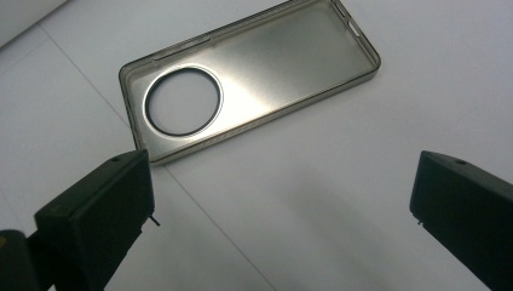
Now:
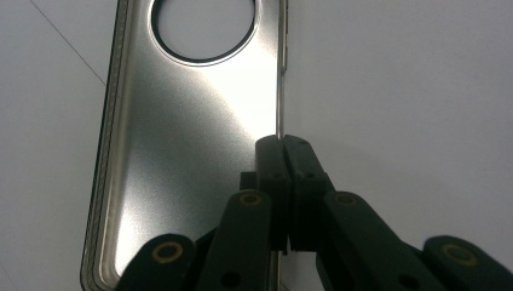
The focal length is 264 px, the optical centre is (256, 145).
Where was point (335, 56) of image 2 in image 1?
[308, 121]
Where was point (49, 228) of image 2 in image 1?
hidden
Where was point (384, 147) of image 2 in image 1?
[343, 185]
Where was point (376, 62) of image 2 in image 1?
[336, 125]
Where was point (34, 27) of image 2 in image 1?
[88, 98]
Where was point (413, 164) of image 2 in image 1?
[364, 197]
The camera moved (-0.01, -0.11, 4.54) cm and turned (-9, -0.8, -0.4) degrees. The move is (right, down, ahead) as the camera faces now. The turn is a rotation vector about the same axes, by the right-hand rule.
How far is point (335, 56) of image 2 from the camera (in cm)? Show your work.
Match in image 1: (308, 121)
Lens distortion: small
Without the rotation = (308, 121) rotated by (9, 0.8, 0.4) degrees = (314, 78)
Disparity in y = 78 − 56 = 22 px
Pixels from centre = 78 − 145 = -67 px
Depth = (focal length × move down − pixels from centre × move ahead) ÷ disparity = (264 × (-0.11) − (-67) × 4.54) ÷ 22 = (-29.04 − (-304.18)) ÷ 22 = 275.14 ÷ 22 = 12.5 cm
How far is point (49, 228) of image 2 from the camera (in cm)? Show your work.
Match in image 1: hidden, so can't triangulate
Depth ≈ 12.3 cm
